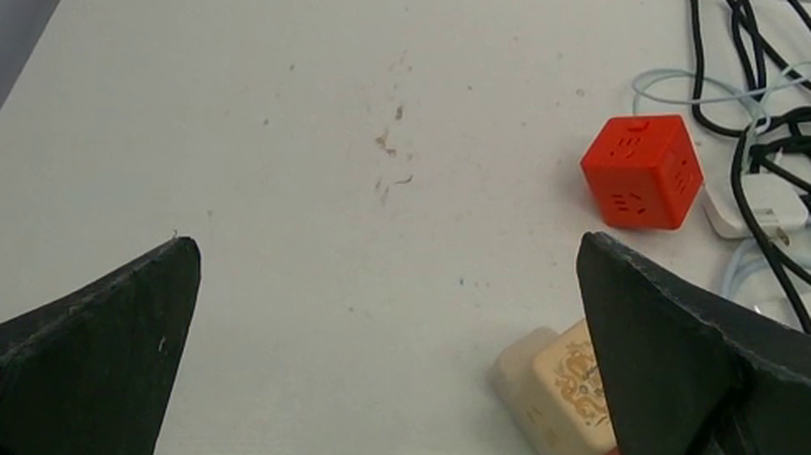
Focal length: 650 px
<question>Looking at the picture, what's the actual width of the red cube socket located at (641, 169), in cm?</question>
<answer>I'd estimate 8.4cm.</answer>
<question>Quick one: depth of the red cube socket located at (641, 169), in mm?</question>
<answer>It's roughly 426mm from the lens.</answer>
